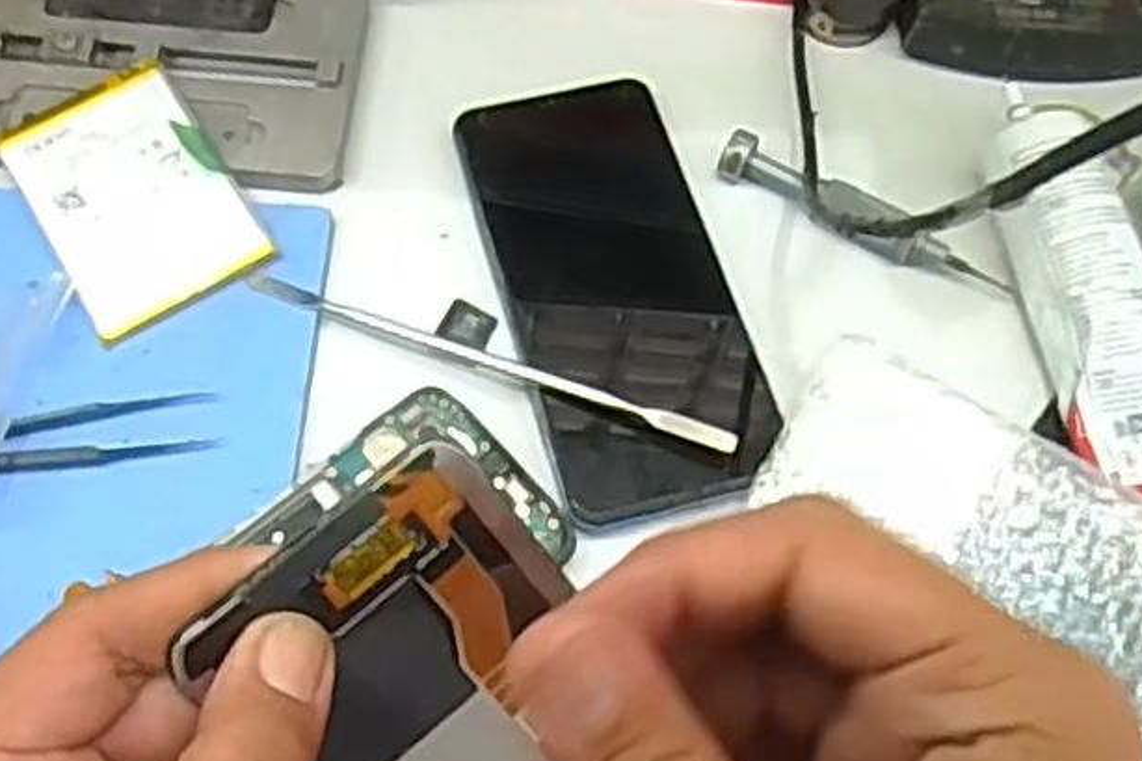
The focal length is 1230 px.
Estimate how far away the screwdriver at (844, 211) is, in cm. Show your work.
Edges: (722, 148), (1010, 294)
True span across the line of sight ≈ 11.3 cm
Span in pixels = √((1010 − 722)² + (294 − 148)²) = 323 px
Distance from the camera = focal length × true span ÷ span in pixels = 1230 × 11.3 ÷ 323 = 43.0 cm
